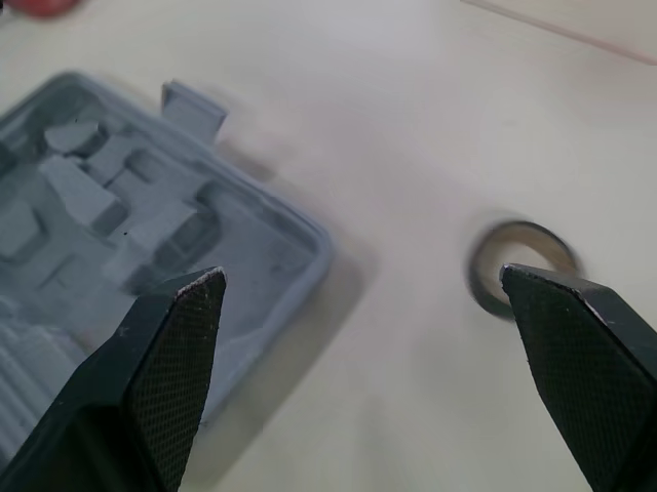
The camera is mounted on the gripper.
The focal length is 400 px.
depth of the surface at x=276, y=240
[cm] A rough figure will do. Digits only. 18
depth of the tape roll at pixel x=484, y=273
[cm] A rough figure will do. Digits only. 17
depth of the surface at x=67, y=149
[cm] A rough figure will do. Digits only. 22
depth of the surface at x=265, y=170
[cm] A rough figure will do. Digits only. 20
depth of the surface at x=147, y=139
[cm] A rough figure will do. Digits only. 21
depth of the surface at x=142, y=222
[cm] A rough figure will do. Digits only. 18
I'm trying to tell which is farther from the camera, the surface at x=157, y=139 or the surface at x=31, y=333. surface at x=157, y=139
